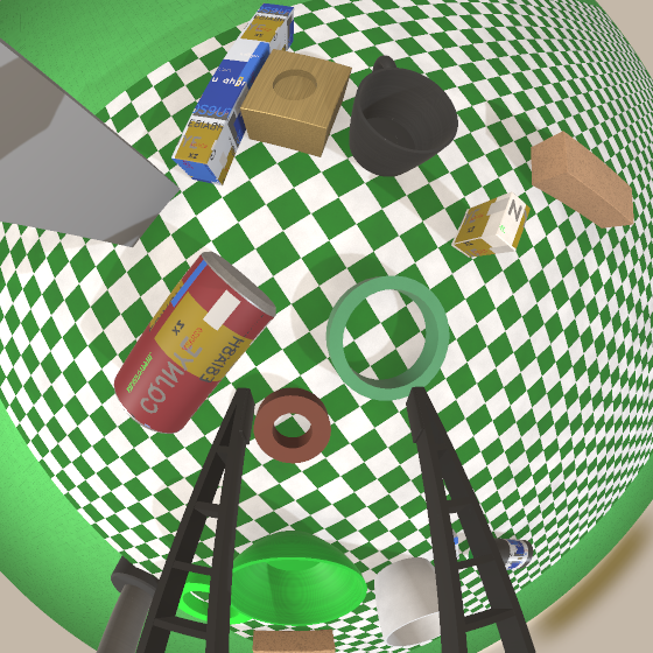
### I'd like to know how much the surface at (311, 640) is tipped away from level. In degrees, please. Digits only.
90

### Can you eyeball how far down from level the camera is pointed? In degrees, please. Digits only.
81

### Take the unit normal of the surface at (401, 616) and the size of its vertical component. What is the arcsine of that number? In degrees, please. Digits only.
1

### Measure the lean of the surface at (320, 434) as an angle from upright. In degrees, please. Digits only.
90

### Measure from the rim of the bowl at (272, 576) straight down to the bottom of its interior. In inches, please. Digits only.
2.5

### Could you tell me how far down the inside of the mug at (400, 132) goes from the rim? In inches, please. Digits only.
2.5

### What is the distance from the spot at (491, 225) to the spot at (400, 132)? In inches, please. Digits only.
4.6

